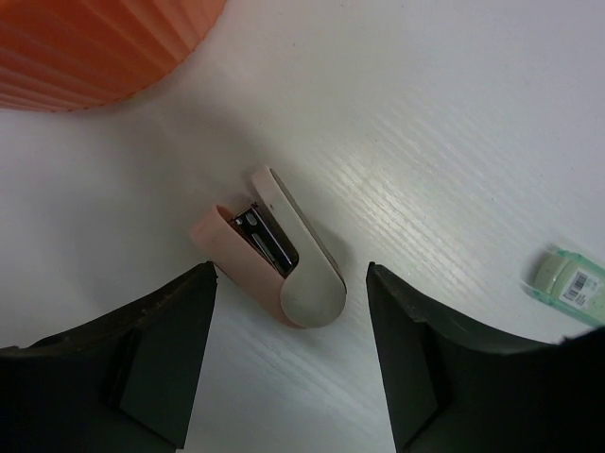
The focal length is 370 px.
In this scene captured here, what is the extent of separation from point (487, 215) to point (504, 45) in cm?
7.5

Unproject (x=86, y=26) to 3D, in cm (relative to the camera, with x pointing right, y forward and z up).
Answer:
(-4.8, 8.0, 4.4)

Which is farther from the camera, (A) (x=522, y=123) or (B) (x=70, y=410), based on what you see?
(A) (x=522, y=123)

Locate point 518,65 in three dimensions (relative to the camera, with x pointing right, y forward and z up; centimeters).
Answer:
(9.4, 16.3, 7.2)

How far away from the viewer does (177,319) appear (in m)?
0.108

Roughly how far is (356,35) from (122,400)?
154 mm

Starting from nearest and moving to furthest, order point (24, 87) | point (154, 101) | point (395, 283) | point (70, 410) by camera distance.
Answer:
point (70, 410), point (24, 87), point (395, 283), point (154, 101)

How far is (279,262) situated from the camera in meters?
0.151

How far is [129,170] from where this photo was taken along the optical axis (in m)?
0.156

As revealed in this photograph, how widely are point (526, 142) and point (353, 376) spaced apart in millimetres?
136

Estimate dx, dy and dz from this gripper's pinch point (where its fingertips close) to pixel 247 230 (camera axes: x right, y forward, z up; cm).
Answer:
(-1.7, 0.2, 1.7)

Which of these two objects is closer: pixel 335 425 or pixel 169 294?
pixel 169 294

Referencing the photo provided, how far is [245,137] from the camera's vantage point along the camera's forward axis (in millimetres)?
158

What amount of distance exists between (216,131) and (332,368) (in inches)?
4.75

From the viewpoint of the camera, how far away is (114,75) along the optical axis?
10.5cm

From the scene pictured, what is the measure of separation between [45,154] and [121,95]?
55 millimetres

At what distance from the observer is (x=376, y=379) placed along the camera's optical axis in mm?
179

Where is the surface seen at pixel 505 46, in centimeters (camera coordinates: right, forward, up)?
(8.8, 16.1, 7.9)

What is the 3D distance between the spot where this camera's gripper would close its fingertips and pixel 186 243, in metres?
0.049

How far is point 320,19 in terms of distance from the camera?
154 millimetres

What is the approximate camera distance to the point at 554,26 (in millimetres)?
162

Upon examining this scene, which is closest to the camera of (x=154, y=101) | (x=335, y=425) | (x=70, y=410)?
(x=70, y=410)

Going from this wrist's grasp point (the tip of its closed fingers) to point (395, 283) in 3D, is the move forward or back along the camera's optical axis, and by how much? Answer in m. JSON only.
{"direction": "back", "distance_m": 0.031}

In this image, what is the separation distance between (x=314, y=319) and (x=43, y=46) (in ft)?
0.401

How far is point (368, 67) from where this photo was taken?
0.158 metres

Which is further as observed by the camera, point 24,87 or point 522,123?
point 522,123

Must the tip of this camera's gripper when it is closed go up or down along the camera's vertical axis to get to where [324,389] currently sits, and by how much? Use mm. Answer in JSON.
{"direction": "down", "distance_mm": 60}
